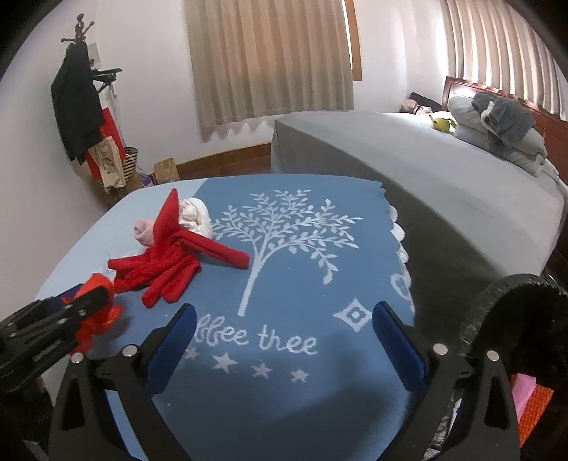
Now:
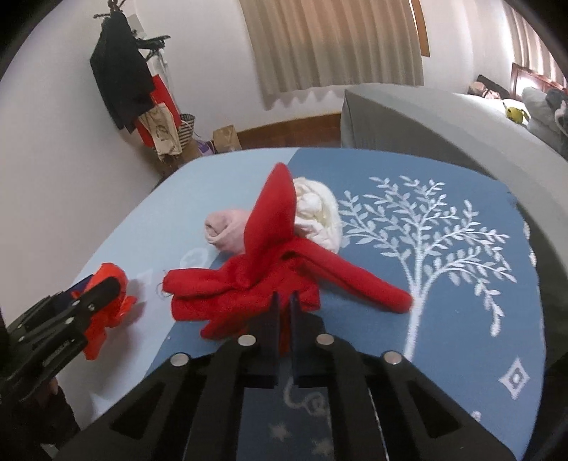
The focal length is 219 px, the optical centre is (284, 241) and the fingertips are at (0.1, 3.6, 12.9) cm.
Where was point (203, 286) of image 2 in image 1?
[132, 263]
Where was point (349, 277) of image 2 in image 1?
[208, 246]
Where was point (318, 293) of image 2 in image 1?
[199, 263]
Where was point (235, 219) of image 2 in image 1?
[150, 224]
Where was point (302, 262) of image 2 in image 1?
[182, 241]
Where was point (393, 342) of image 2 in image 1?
[236, 286]
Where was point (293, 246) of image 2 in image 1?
[178, 235]
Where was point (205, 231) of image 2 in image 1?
[134, 232]
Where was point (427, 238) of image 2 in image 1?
[277, 227]
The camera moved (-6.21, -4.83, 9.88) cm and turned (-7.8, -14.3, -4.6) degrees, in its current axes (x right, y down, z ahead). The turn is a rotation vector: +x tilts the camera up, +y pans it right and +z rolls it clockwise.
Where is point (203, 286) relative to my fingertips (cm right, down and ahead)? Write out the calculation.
Same point in image 1: (132, 263)
Lens distortion: large, but it has little effect on this depth
Corrected for the turn = (132, 263) rotated by (7.8, 14.3, 4.6) degrees = (202, 223)
Parallax in y = 223 − 286 = -63 px
Pixels from centre = 223 − 241 = -18 px
Depth = (focal length × move down − pixels from centre × move ahead) ÷ parallax = (219 × (-4.83) − (-18) × 9.88) ÷ (-63) = (-1057.77 − (-177.84)) ÷ (-63) = -879.93 ÷ (-63) = 14.0 cm
Right of the camera ≈ -5.6 cm
Down from the camera ≈ 3.0 cm
From the fingertips = (right, down, depth) − fingertips = (-5.6, 3.0, 14.0) − (0.1, 3.6, 12.9) = (-5.7, -0.6, 1.1) cm
Between the fingers? no
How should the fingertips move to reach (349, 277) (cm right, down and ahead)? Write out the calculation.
Same point in image 1: (208, 246)
Lens distortion: too large to triangulate
Depth ≈ 12.3 cm
Right of the camera ≈ 3.8 cm
Down from the camera ≈ 2.1 cm
From the fingertips = (right, down, depth) − fingertips = (3.8, 2.1, 12.3) − (0.1, 3.6, 12.9) = (3.7, -1.5, -0.6) cm
Between the fingers? maybe
